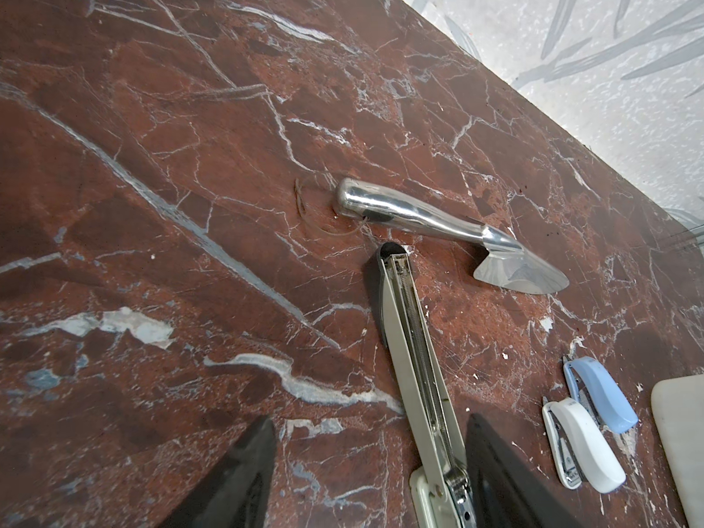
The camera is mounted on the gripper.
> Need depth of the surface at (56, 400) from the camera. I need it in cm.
The surface at (56, 400) appears at a camera distance of 13.6 cm.
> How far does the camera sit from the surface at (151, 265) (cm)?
In camera coordinates, the surface at (151, 265) has a depth of 16.9 cm.
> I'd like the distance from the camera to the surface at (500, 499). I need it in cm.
Measured from the camera, the surface at (500, 499) is 6.8 cm away.
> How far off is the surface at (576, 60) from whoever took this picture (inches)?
The distance from the camera to the surface at (576, 60) is 17.6 in.
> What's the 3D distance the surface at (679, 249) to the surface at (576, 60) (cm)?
The distance from the surface at (679, 249) to the surface at (576, 60) is 40.9 cm.
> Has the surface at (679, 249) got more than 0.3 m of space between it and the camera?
Yes.
